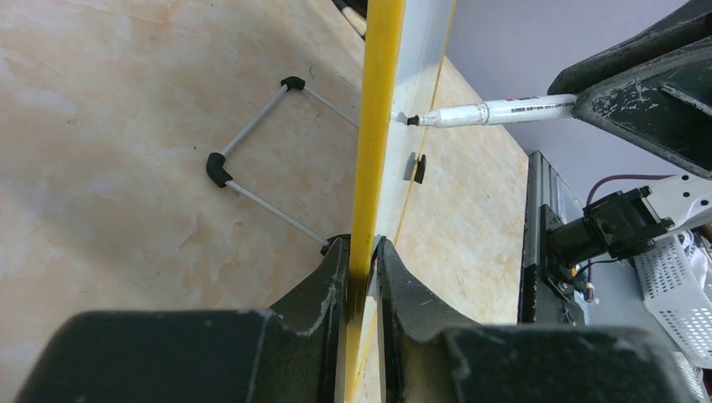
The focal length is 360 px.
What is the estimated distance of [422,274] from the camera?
345 mm

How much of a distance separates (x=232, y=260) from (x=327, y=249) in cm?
7.6

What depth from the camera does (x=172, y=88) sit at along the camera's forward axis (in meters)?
0.26

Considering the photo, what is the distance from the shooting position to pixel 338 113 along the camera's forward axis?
377 millimetres

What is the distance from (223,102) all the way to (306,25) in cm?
19.4

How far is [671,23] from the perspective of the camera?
0.16 m

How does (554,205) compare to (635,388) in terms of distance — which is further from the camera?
(554,205)

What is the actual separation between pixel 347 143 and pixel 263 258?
16.3 centimetres

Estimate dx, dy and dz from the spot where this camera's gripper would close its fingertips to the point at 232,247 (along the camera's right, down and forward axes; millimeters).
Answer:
(-82, 10, 82)

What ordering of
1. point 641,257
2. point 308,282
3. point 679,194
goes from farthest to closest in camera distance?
1. point 641,257
2. point 679,194
3. point 308,282

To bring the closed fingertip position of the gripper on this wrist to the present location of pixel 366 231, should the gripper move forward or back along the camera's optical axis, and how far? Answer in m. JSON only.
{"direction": "back", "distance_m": 0.047}

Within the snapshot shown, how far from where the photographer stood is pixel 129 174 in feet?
0.69

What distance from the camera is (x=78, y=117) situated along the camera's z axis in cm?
20.7

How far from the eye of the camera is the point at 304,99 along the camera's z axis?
0.35 metres

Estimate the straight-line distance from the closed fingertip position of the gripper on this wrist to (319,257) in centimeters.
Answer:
12.9

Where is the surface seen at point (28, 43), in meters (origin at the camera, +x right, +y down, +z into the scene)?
(-0.194, -0.092, 0.209)

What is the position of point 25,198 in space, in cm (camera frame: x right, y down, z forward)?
(-16.3, -0.2, 17.3)

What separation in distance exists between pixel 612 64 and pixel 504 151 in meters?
0.55

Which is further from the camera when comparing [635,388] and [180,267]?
[180,267]

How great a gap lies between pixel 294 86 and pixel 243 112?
0.08 metres

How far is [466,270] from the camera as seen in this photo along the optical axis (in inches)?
15.68

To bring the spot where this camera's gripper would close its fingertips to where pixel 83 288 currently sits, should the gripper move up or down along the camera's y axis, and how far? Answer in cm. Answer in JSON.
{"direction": "down", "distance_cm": 2.2}

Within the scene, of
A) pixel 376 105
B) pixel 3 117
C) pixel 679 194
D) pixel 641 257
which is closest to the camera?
pixel 376 105

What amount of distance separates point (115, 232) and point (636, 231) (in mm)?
570

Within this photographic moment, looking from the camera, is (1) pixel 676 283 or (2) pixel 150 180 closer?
(2) pixel 150 180

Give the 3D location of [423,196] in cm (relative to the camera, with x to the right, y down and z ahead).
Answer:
(7.0, -0.6, 41.4)

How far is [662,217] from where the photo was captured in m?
0.46
